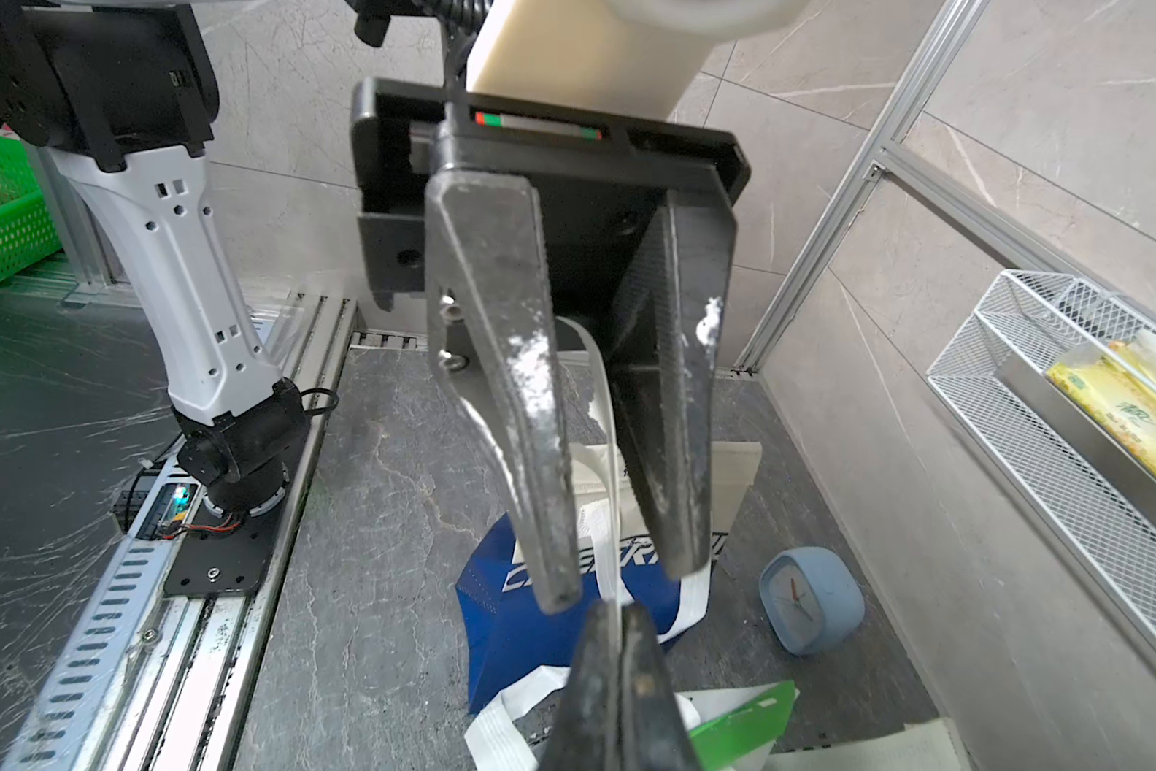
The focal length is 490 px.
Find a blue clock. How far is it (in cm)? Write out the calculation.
Location: (809, 592)
Endpoints: (769, 618), (852, 576)
Size in the image = sqrt((852 - 769)**2 + (618 - 576)**2) = 93 px
Physical size ~ 10.6 cm
Distance = focal length * physical size / size in the image = 490 * 10.6 / 93 = 55.8 cm
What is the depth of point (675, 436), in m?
0.103
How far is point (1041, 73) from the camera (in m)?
0.569
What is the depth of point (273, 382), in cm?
42.4
